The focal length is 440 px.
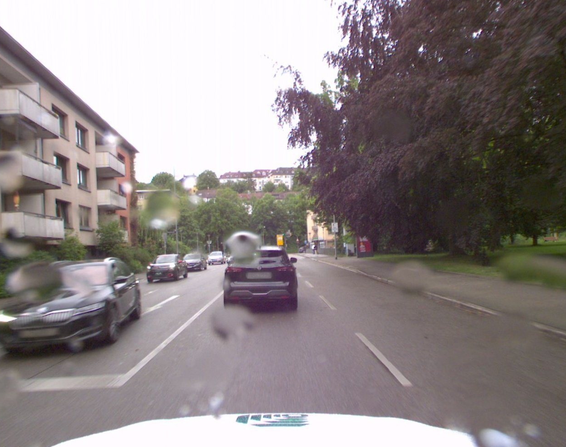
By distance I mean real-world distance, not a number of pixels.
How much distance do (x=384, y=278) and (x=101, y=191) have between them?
22.6 meters

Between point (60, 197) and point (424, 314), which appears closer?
point (424, 314)

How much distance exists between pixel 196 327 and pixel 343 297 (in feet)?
18.8

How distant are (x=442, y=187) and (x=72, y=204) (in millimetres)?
23277

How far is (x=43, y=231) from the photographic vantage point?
21359mm

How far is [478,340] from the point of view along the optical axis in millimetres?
7139

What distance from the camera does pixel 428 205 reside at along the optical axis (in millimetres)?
26450

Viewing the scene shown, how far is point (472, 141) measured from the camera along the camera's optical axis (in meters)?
15.7

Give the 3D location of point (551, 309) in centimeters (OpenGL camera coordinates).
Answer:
(548, -176, -920)

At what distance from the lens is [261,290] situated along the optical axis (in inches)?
395

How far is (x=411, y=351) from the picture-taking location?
6.47 meters

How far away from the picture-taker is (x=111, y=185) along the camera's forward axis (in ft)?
113

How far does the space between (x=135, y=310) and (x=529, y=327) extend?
27.1 ft

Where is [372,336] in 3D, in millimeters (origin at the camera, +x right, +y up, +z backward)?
(1484, -1884, -7361)

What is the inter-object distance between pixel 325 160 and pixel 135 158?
79.1 feet

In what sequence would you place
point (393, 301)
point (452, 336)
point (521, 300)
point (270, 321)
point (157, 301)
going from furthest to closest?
point (157, 301) → point (393, 301) → point (521, 300) → point (270, 321) → point (452, 336)

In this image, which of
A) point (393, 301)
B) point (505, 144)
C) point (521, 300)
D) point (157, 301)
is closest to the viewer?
point (521, 300)

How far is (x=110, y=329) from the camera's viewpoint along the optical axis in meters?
7.53

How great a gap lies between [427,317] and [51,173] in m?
20.6

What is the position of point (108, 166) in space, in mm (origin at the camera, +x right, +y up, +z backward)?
(-12994, 4140, -32505)

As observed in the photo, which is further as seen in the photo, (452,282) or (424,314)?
(452,282)

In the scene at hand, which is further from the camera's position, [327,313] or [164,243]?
[164,243]

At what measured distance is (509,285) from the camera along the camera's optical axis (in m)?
13.3
